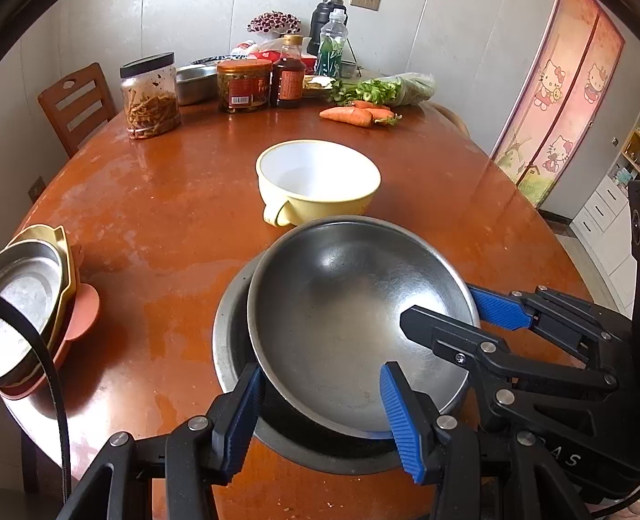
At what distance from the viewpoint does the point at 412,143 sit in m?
0.45

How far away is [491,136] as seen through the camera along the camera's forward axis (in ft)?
4.55

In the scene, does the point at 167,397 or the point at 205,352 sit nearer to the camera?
the point at 167,397

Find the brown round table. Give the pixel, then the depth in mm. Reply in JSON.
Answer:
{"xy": [154, 205], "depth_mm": 259}

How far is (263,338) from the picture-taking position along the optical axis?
0.12 metres

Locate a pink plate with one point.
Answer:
(83,313)

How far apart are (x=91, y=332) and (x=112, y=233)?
112 millimetres

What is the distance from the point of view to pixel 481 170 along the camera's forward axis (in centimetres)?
44.8

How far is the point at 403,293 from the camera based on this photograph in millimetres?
162

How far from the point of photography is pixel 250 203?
27.3 centimetres

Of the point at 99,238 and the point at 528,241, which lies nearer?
the point at 99,238

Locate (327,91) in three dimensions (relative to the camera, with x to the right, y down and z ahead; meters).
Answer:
(0.014, -0.358, 0.513)

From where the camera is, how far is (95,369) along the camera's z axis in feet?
0.46

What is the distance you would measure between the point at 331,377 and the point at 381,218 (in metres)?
0.20

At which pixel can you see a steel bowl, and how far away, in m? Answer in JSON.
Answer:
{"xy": [193, 84], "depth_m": 0.436}

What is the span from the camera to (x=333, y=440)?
0.355ft

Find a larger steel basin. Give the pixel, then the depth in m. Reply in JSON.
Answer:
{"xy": [231, 341], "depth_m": 0.122}

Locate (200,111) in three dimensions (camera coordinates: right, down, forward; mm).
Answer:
(-226, -291, 450)

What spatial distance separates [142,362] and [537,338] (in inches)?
13.70

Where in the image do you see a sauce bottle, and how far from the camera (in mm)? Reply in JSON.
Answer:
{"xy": [287, 74], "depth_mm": 424}

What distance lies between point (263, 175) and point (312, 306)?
147 mm

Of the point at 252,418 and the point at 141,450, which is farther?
the point at 252,418
